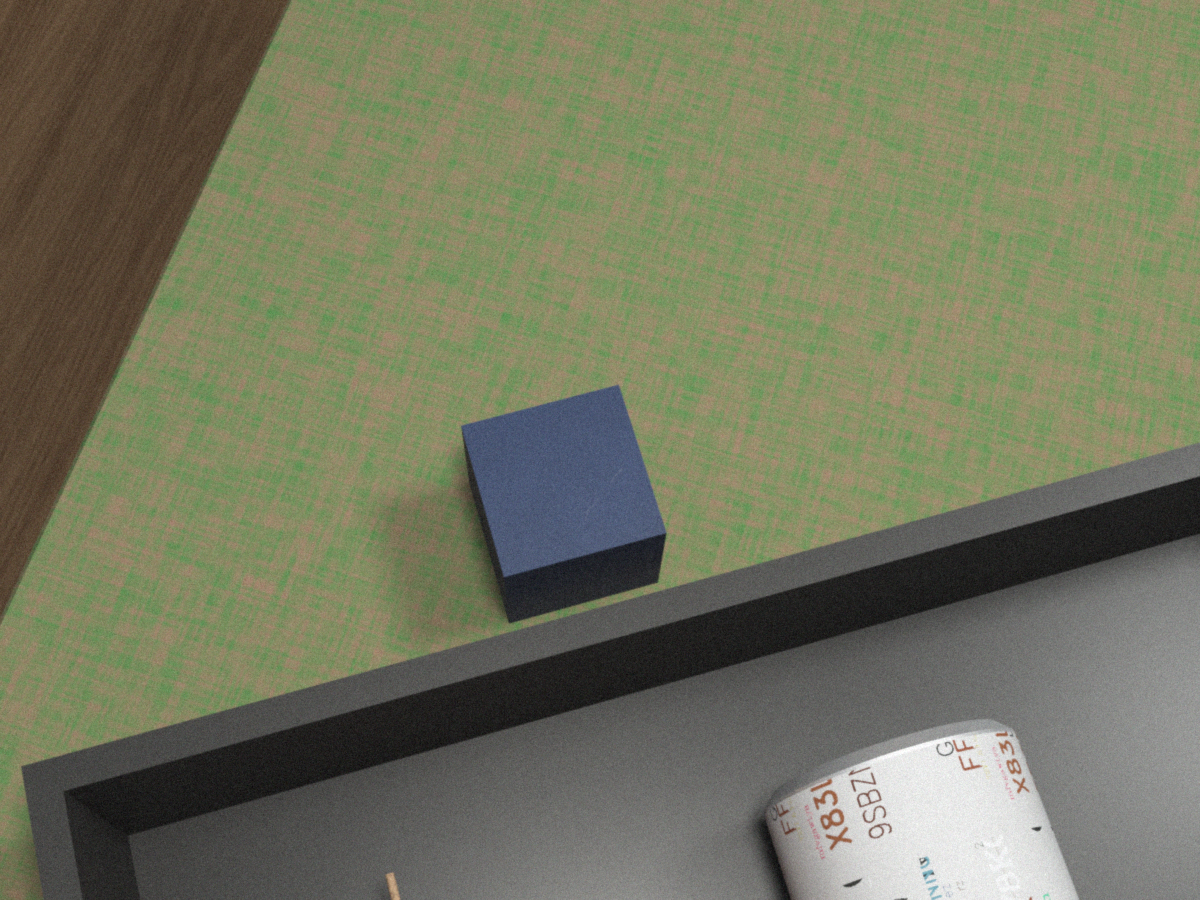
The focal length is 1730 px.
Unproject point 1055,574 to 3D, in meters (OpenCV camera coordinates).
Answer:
(0.145, 0.040, 0.550)

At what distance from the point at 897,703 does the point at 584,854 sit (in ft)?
0.350

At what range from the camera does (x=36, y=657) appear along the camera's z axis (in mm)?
536

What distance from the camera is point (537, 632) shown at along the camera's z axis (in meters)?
0.465

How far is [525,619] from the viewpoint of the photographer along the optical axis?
544 millimetres

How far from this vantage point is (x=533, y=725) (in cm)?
52.8

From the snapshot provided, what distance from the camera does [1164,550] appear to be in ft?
1.816

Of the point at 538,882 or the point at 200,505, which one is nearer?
the point at 538,882

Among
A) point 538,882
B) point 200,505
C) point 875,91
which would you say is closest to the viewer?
point 538,882

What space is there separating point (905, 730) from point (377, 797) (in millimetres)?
162

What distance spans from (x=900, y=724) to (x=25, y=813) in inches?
10.47

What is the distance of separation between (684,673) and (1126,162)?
0.809 feet

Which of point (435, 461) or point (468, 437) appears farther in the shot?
point (435, 461)

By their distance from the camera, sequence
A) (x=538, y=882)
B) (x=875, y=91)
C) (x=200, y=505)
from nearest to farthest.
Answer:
(x=538, y=882) < (x=200, y=505) < (x=875, y=91)

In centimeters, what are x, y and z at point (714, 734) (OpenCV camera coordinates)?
(3.5, 8.7, 52.9)

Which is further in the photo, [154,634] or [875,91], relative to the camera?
[875,91]

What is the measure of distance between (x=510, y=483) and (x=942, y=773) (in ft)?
0.488

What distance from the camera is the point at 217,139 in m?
1.300

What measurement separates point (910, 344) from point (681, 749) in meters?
0.159

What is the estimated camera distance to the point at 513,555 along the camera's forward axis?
1.641 feet

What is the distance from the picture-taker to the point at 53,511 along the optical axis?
554 millimetres

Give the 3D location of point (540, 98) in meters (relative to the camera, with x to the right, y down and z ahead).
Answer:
(-0.021, -0.125, 0.614)

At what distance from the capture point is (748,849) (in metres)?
0.516
